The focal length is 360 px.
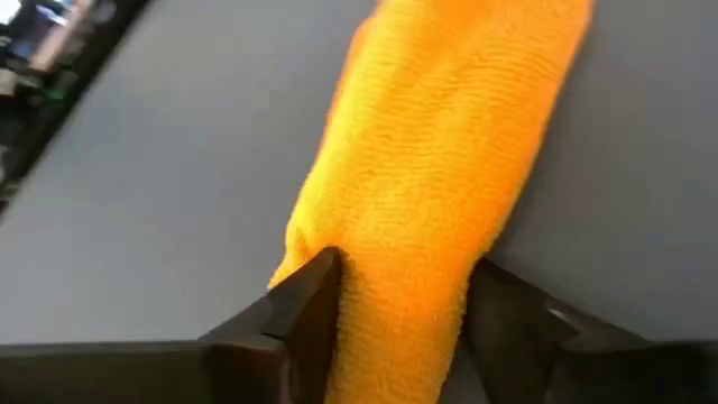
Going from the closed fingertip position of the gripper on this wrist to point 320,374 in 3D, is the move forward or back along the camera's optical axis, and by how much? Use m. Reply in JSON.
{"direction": "back", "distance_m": 0.028}

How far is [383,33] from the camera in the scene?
0.385 feet

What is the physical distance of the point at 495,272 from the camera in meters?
0.088

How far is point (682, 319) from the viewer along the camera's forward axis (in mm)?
81

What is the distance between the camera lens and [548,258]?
0.098 metres

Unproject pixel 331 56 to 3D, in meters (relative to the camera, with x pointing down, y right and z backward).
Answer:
(-0.065, -0.013, -0.157)

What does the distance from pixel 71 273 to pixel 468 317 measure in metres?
0.237

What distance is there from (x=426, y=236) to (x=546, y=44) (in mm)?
66

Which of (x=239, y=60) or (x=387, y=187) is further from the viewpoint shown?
(x=239, y=60)

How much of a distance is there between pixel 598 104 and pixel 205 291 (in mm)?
159

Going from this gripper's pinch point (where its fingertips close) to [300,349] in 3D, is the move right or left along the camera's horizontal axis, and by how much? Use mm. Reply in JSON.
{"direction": "left", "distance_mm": 21}

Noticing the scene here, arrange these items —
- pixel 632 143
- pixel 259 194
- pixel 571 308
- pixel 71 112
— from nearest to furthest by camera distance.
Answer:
pixel 571 308 < pixel 632 143 < pixel 259 194 < pixel 71 112

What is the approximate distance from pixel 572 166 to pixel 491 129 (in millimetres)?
25

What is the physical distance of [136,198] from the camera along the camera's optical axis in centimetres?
20.3

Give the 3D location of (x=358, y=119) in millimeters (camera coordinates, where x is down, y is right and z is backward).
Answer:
(-27, -1, -114)

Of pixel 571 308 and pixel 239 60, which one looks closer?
pixel 571 308

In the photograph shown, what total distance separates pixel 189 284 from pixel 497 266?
13.4 cm

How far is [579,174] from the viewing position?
100 mm

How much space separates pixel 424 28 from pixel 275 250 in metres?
0.096

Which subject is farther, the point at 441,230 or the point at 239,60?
the point at 239,60

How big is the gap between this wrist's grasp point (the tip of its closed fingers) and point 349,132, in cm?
4.4

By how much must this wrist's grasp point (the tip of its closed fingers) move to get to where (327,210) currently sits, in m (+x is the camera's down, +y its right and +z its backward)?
(-0.018, -0.021, -0.001)

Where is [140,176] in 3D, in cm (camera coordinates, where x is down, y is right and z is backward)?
(-1.6, -12.8, -20.8)

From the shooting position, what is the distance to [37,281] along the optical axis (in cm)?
23.4

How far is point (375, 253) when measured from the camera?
0.101 metres

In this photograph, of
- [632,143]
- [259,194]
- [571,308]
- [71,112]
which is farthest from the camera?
[71,112]

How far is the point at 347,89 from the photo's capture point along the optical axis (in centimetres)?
12.1
